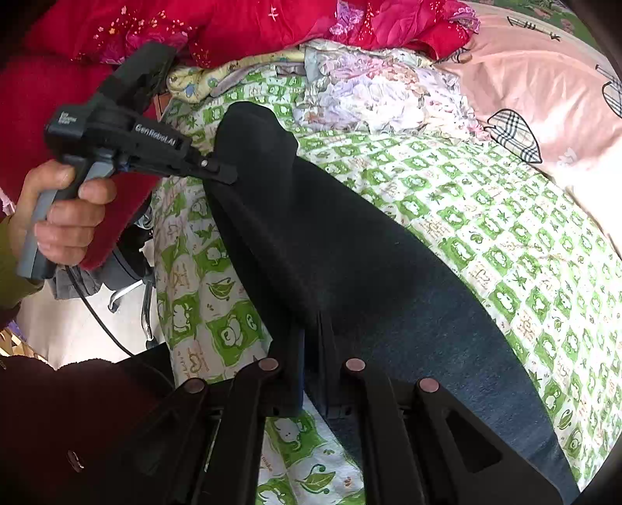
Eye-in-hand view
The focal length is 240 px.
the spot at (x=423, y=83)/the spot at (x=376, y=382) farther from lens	The spot at (x=423, y=83).
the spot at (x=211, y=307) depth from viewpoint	161 millimetres.
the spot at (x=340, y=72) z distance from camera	356 millimetres.
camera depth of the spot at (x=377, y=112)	374 millimetres.
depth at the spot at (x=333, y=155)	322 millimetres.
